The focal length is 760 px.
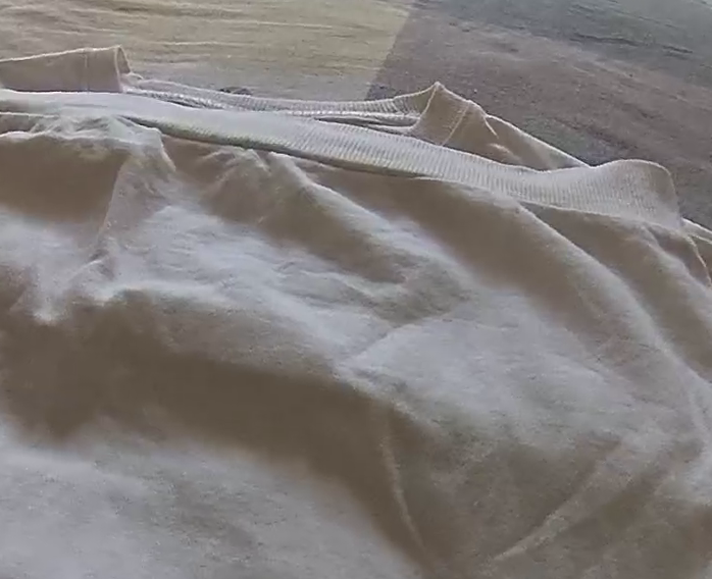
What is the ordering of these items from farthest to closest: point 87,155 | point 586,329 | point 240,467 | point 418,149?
point 418,149, point 87,155, point 586,329, point 240,467

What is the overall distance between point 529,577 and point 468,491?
0.03m

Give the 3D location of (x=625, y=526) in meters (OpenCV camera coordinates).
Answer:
(0.068, 0.055, 0.174)

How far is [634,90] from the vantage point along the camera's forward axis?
403 mm

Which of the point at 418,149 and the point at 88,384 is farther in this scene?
the point at 418,149

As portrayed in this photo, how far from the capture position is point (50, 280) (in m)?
0.21

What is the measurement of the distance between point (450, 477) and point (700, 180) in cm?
23.8

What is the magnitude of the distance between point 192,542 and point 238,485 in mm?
20

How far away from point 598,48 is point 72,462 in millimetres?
398

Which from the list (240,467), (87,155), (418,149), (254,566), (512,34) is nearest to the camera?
(254,566)

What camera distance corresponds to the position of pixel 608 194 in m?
0.27

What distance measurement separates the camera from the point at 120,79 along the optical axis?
333 millimetres

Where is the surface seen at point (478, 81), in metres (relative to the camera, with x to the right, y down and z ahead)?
(0.062, -0.107, 0.372)

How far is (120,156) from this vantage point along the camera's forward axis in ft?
0.82

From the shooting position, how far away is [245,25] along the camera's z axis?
15.75 inches

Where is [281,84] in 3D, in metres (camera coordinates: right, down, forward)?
(-0.033, -0.098, 0.349)

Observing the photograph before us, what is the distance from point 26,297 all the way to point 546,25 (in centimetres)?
37.3

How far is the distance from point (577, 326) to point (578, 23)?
1.076 ft

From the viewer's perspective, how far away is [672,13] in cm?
54.8

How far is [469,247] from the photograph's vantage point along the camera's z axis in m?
0.24

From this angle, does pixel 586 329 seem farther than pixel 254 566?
Yes

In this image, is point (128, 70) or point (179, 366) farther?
point (128, 70)

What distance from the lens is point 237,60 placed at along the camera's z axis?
36.6 cm
